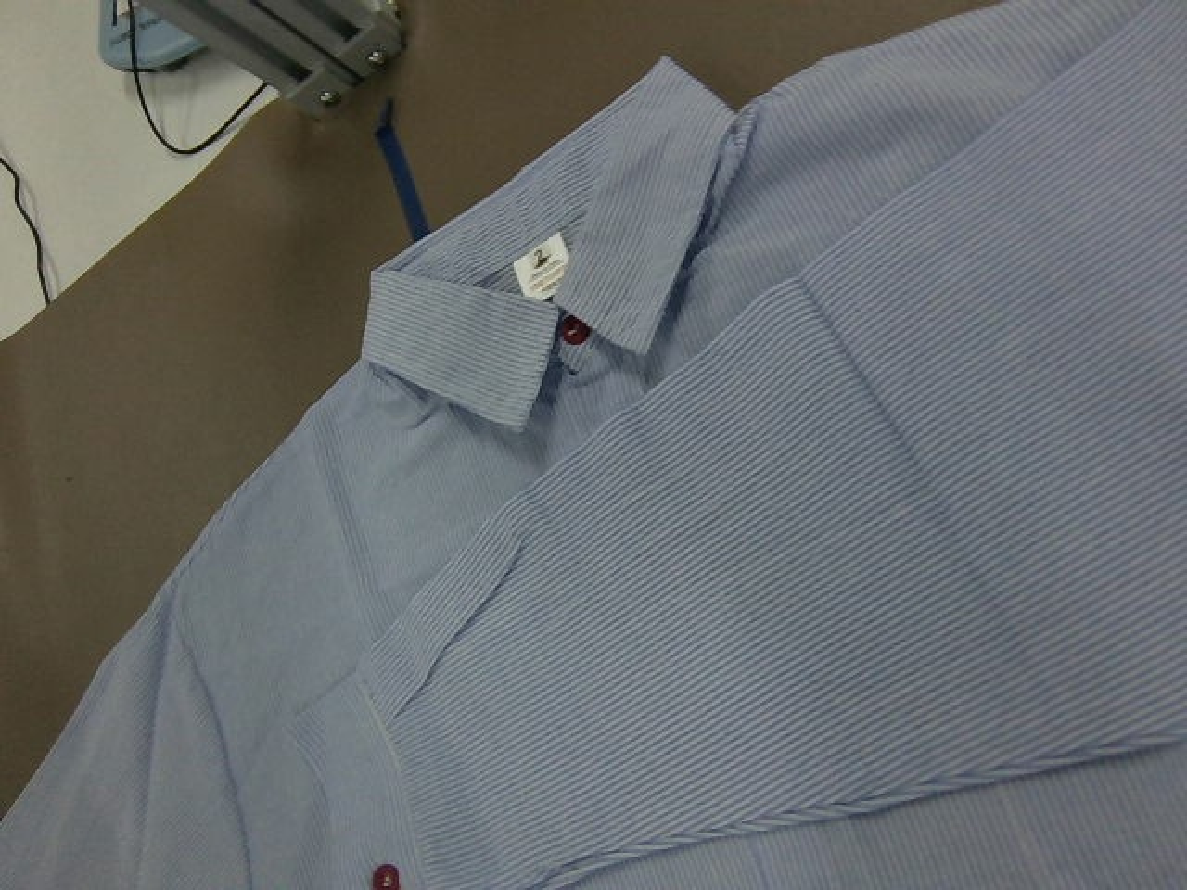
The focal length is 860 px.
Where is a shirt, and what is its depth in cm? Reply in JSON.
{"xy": [748, 560], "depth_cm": 31.0}
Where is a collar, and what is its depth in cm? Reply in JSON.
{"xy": [627, 175], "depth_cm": 34.3}
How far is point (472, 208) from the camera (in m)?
0.391
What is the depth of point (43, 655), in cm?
50.0
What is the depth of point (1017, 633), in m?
0.261
